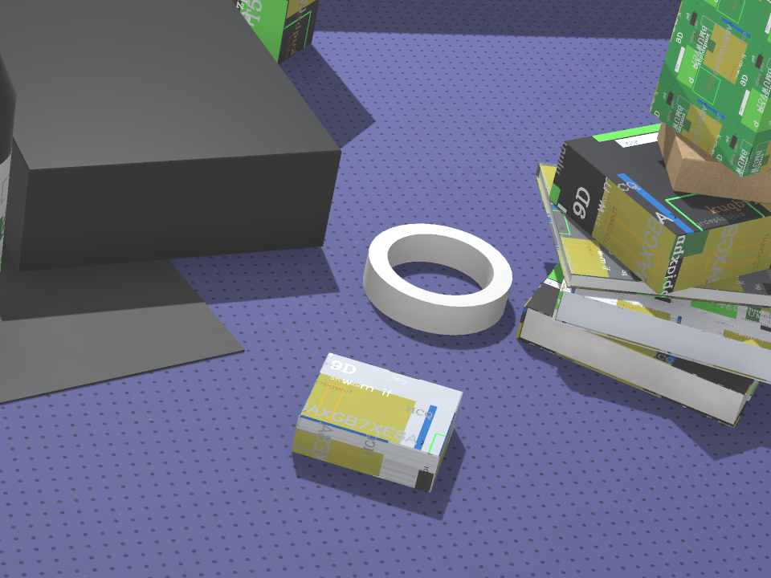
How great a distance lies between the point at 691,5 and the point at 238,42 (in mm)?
350

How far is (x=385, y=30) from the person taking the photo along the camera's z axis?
1.77 meters

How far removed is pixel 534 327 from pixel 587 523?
188 millimetres

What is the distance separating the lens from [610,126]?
1.70 m

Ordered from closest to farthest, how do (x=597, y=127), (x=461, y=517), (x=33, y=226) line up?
(x=461, y=517) → (x=33, y=226) → (x=597, y=127)

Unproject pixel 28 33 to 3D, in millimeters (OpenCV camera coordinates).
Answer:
(-257, -184, 1471)

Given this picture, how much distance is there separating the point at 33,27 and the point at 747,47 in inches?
20.24

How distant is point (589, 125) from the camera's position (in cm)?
168.9

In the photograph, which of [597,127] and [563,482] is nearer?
[563,482]

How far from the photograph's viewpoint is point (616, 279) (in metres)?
1.38

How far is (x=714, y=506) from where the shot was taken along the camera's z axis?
129.5 cm

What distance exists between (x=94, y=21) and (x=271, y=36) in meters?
0.20

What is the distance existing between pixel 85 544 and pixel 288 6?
621 millimetres

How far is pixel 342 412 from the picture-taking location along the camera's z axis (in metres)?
1.26

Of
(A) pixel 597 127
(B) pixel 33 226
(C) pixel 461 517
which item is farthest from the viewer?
(A) pixel 597 127

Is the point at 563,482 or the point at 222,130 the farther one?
the point at 222,130

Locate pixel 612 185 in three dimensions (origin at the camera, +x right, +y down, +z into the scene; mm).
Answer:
(154, -70, 1384)

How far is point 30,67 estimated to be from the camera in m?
1.43

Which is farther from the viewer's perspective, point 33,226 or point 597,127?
point 597,127

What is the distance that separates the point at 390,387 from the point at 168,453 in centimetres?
14.8

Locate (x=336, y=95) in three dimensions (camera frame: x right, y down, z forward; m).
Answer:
(-0.040, -0.157, 1.653)

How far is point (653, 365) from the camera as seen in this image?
1376 mm

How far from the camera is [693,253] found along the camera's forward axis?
1.36 meters
